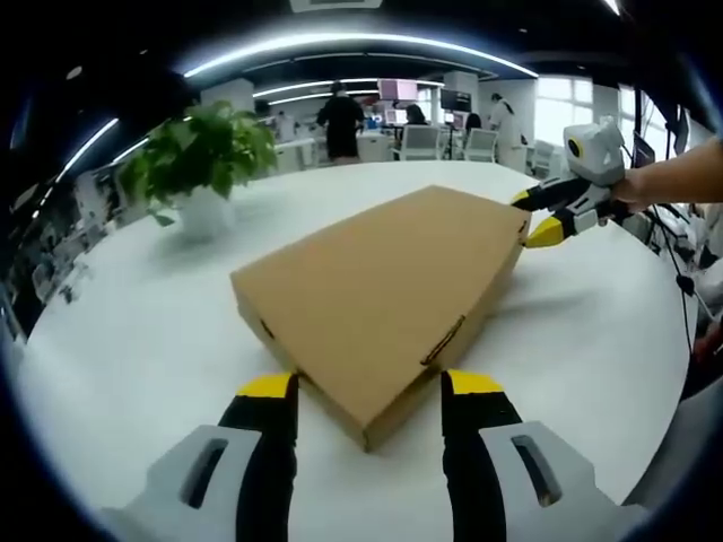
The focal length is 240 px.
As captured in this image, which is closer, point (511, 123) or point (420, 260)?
point (420, 260)

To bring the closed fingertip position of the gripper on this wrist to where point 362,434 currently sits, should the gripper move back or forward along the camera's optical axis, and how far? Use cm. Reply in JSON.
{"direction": "back", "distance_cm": 3.8}

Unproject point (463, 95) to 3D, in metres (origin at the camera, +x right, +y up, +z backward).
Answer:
(1.495, 2.785, -2.855)

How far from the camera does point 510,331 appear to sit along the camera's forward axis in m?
0.21

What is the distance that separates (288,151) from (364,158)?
0.96 metres

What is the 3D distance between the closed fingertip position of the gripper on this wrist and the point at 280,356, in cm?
5.0

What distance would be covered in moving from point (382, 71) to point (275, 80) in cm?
265.4

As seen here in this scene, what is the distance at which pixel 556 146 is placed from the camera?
3085mm

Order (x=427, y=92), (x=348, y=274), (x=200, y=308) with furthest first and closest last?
(x=427, y=92) > (x=200, y=308) > (x=348, y=274)

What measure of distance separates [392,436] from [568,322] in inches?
9.45

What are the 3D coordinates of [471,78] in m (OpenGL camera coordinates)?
(2.687, 5.065, -4.381)

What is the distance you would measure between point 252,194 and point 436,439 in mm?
812

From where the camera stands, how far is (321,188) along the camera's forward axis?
670mm

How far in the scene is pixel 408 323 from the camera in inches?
4.59

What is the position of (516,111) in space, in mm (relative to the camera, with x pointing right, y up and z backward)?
(3346, 3615, -3783)

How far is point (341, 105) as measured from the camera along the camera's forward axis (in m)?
2.18

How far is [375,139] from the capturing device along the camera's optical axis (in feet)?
8.75

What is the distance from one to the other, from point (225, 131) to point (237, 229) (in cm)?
22.0

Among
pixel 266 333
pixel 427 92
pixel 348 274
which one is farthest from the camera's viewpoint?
pixel 427 92

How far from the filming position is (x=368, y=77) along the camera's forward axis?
451.4 cm

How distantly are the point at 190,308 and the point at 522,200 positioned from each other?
1.556 feet

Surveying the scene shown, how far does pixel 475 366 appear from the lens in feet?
0.62

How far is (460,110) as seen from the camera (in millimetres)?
2957

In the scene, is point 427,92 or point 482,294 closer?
point 482,294

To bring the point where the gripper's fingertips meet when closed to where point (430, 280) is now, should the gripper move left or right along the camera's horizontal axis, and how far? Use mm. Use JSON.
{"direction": "right", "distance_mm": 40}

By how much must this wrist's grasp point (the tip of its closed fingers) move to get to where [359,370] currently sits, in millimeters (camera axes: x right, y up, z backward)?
(-2, 7, 29)

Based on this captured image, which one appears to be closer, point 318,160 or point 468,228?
point 468,228
